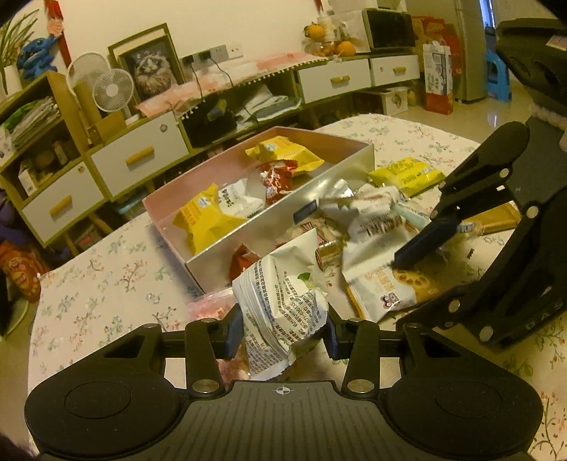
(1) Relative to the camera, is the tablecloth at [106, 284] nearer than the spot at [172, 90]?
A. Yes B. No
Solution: A.
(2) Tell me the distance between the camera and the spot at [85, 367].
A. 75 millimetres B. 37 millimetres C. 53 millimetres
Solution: C.
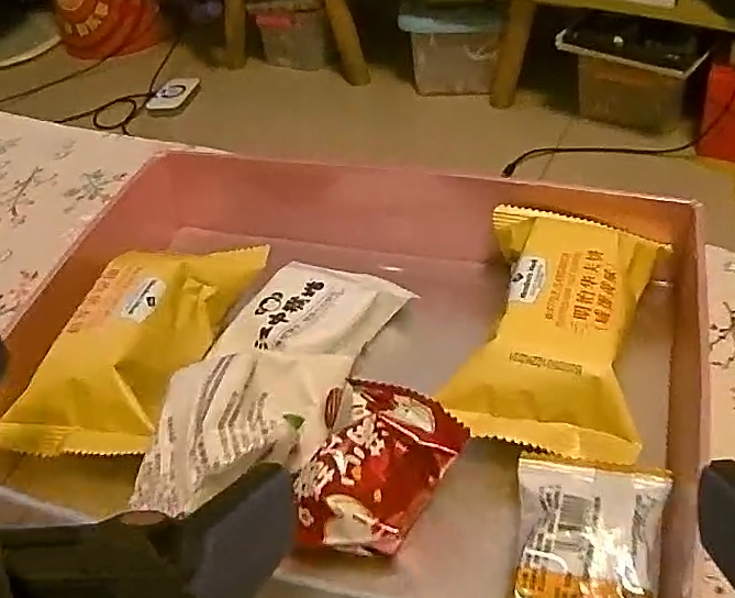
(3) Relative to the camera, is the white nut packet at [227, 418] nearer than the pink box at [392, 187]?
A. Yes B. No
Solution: A.
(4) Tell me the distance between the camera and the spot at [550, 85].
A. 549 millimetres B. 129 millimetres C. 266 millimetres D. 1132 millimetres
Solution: D.
